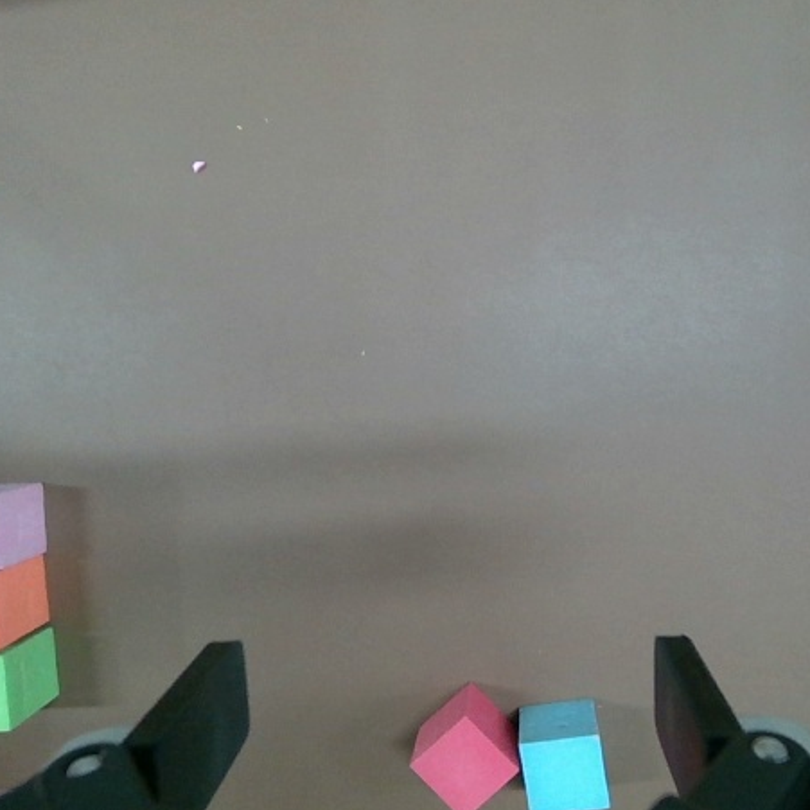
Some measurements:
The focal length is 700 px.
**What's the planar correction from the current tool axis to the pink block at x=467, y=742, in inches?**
left by 0.3 in and down by 9.5 in

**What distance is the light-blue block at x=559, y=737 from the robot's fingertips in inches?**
roughly 16.5 in

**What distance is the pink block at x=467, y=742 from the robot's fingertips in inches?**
roughly 16.1 in

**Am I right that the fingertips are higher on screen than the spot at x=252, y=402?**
no

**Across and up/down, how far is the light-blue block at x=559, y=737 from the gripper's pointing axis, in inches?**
right by 2.4 in and down by 9.5 in

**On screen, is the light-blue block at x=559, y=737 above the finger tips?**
no

